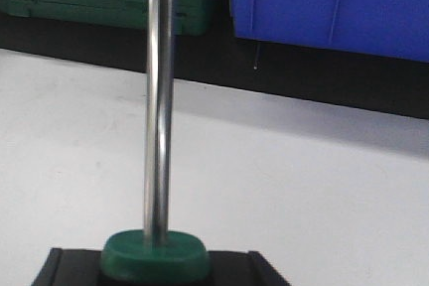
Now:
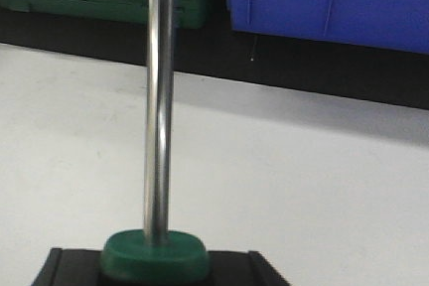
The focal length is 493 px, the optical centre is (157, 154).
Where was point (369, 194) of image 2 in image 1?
[375, 207]
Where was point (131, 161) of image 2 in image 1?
[131, 171]
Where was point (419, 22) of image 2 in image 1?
[427, 30]
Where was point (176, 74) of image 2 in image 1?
[176, 82]
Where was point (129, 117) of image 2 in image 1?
[129, 126]
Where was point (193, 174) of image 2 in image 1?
[194, 185]
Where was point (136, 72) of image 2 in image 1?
[137, 80]
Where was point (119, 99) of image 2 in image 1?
[119, 107]
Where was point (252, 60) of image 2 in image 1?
[255, 68]
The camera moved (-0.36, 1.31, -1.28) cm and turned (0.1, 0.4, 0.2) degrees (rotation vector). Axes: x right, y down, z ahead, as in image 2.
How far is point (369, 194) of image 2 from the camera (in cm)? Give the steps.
In image 1: (375, 207)
Lens distortion: small
Corrected for the turn = (375, 207) rotated by (-0.1, -0.4, -0.2) degrees = (371, 207)
Shift in y = 207 − 194 = 13 px
Pixels from centre = 207 − 154 = 53 px
Depth = (focal length × move down − pixels from centre × move ahead) / shift = (493 × 1.31 − 53 × (-1.28)) / 13 = (645.83 − (-67.84)) / 13 = 713.67 / 13 = 54.9 cm
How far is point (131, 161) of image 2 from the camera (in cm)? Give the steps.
In image 1: (131, 171)
Lens distortion: small
Corrected for the turn = (131, 171) rotated by (-0.1, -0.4, -0.2) degrees = (128, 172)
Shift in y = 172 − 161 = 11 px
Pixels from centre = 172 − 154 = 18 px
Depth = (focal length × move down − pixels from centre × move ahead) / shift = (493 × 1.31 − 18 × (-1.28)) / 11 = (645.83 − (-23.04)) / 11 = 668.87 / 11 = 60.8 cm
